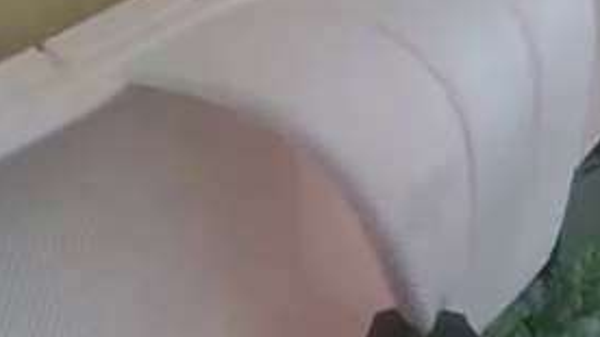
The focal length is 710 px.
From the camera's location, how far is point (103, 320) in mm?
137

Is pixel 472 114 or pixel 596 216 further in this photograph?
pixel 596 216

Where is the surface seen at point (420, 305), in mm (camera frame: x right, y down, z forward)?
(17, 20, 100)

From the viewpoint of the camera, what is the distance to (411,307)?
0.10 metres

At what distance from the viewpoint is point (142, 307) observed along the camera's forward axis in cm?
13.9

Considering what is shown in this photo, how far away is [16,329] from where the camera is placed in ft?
0.43

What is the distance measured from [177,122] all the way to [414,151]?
0.160 ft

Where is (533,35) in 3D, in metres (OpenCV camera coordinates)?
(0.038, -0.021, 0.115)

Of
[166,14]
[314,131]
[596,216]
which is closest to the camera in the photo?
[314,131]

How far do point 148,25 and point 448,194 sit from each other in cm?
5.3

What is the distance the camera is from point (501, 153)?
11.1 centimetres

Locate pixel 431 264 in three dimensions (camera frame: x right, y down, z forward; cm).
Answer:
(1.9, 1.4, 10.1)

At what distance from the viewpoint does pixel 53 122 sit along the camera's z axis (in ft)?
0.35

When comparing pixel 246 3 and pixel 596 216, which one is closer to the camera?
pixel 246 3

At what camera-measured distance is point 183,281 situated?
0.458 feet

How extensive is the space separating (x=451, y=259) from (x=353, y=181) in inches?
0.88

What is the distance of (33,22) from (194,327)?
6.5 cm

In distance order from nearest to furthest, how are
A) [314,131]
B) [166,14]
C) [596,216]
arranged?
[314,131], [166,14], [596,216]

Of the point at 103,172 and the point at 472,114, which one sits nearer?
the point at 472,114

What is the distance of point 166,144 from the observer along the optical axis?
13.0 cm

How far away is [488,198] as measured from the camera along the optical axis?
111mm
